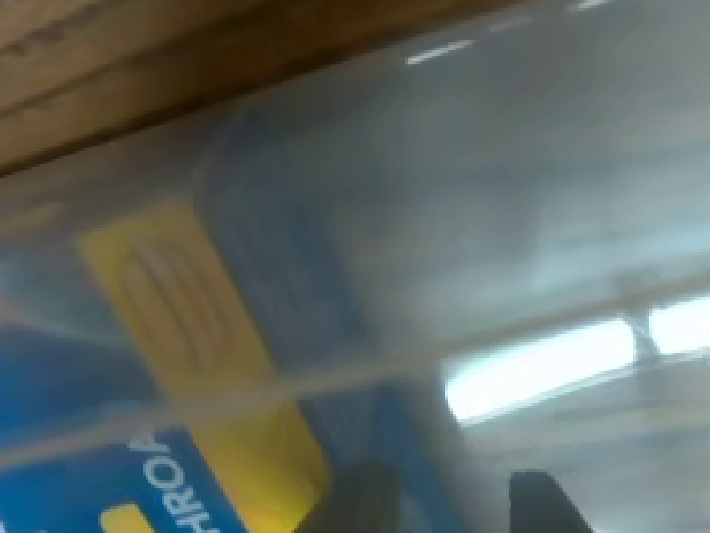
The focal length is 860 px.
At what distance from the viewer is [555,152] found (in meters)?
0.100

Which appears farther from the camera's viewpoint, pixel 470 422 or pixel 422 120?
pixel 470 422

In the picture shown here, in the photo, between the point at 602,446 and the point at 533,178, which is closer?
the point at 533,178

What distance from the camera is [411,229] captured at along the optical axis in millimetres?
107

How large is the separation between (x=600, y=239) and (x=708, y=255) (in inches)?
0.57

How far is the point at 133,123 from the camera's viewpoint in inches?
4.37

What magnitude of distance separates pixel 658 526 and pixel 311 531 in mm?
80

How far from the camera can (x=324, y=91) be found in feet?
0.336

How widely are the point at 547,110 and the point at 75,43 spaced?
5.8 centimetres

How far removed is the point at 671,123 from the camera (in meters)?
0.099

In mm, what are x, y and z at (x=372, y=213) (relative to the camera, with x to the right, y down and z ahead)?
(2, -7, 106)

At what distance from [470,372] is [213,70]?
5.2 cm

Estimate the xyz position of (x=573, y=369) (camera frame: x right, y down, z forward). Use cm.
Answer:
(3.0, 1.4, 11.6)

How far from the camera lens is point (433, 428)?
0.123m

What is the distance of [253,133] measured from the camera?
0.344 ft

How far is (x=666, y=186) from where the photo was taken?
0.101m

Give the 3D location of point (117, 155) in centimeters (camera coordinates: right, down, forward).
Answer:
(-2.9, -1.4, 11.1)

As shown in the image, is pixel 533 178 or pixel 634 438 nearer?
pixel 533 178

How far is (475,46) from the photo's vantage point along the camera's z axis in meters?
0.098

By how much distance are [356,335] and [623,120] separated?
0.044m
